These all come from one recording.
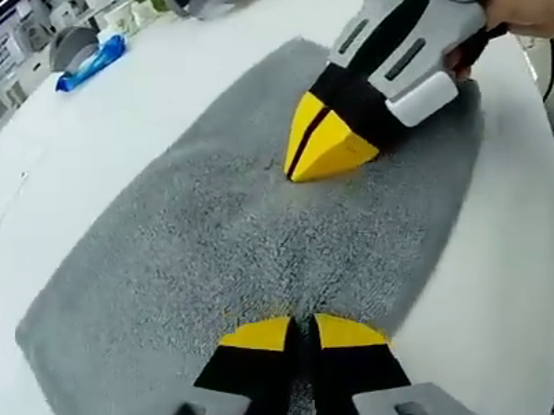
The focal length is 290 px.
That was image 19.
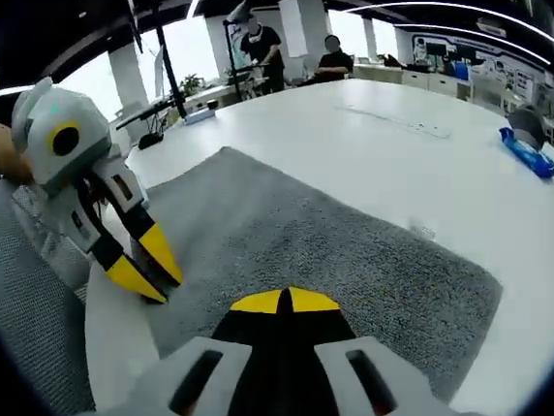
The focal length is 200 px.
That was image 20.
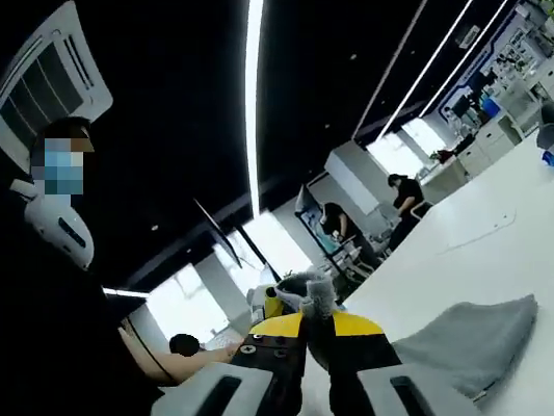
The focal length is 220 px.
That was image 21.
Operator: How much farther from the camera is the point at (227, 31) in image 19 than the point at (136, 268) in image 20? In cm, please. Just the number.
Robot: 23.7
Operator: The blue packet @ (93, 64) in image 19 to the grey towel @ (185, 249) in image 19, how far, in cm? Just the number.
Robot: 51.4
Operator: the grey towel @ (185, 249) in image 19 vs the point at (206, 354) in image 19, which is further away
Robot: grey towel @ (185, 249) in image 19
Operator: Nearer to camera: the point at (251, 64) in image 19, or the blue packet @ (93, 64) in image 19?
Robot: point at (251, 64) in image 19
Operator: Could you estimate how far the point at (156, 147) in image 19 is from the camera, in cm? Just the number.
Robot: 23.6
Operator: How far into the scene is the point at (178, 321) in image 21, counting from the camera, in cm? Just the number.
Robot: 409.2
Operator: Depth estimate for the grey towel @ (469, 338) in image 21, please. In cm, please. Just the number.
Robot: 17.0
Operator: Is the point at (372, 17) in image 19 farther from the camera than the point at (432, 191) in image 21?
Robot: no
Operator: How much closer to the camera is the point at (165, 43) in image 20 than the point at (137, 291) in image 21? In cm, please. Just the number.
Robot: 312.9
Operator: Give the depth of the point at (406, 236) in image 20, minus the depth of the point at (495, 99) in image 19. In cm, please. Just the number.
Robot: -3.8
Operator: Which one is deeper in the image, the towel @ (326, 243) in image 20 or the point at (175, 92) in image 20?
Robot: point at (175, 92) in image 20
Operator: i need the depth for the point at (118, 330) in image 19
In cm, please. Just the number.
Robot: 13.2
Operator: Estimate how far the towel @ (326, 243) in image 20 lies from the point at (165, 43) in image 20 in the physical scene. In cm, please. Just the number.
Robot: 110.4
